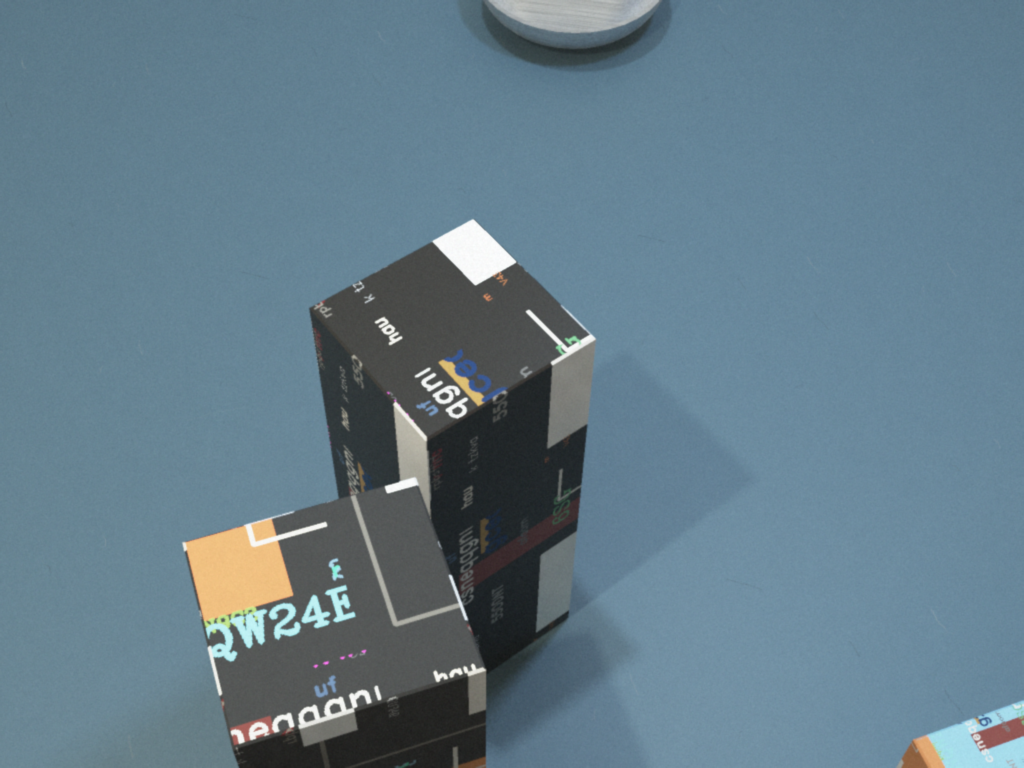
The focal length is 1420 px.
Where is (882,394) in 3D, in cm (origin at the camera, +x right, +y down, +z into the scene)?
(18.4, 0.5, 70.5)

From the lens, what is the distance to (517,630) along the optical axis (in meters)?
0.598

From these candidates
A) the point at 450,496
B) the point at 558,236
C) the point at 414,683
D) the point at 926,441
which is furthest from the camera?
the point at 558,236

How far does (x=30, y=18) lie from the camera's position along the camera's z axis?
868 millimetres

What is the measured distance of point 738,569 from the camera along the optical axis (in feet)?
2.112

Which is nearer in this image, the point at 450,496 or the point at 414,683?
the point at 414,683

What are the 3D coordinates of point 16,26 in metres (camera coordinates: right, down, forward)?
(-0.302, -0.218, 0.864)

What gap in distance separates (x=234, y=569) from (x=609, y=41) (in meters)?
0.511

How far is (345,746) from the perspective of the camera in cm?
40.4

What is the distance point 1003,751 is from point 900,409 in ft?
0.776

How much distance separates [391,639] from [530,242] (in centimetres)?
39.4

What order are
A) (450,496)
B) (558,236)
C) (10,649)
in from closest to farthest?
(450,496) → (10,649) → (558,236)

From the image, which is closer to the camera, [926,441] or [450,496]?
[450,496]

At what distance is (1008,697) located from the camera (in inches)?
23.93

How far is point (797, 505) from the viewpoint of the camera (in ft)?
2.181

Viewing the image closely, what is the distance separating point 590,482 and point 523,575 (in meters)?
0.116

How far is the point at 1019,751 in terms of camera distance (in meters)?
0.494

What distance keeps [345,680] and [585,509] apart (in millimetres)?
282

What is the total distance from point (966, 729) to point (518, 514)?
0.576ft

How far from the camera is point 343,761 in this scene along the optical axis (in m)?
0.412

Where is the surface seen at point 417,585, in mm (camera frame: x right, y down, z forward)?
(-27, 59, 411)

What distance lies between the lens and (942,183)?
79.4 centimetres
